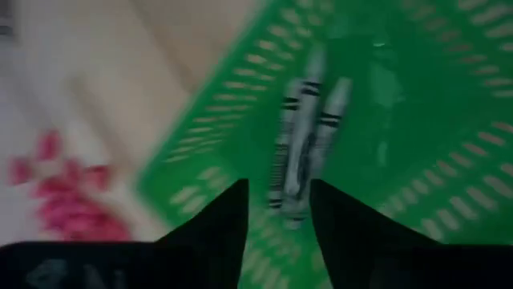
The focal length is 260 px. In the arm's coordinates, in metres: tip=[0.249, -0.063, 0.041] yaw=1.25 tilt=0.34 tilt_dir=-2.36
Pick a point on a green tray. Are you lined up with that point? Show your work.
Green tray: at (421, 157)
Where the gripper would land: (297, 167)
Error right in the picture: about 0.064 m
Error up in the picture: about 0.008 m
Picture right, in the arm's axes = (cos(yaw), sin(yaw)) = (cos(1.25), sin(1.25)) = (0.315, 0.949)
Picture up, in the arm's axes = (-sin(yaw), cos(yaw)) = (-0.949, 0.315)
Move = error right * picture right + error up * picture up = 0.064 * (0.315, 0.949) + 0.008 * (-0.949, 0.315) = (0.013, 0.063) m
New position = tip + move = (0.249, -0.063) + (0.013, 0.063) = (0.262, 0.000) m
Length of the move = sqrt(0.013^2 + 0.063^2) = 0.064 m
Lined up (within 0.02 m)? 0.064 >= 0.02, so no
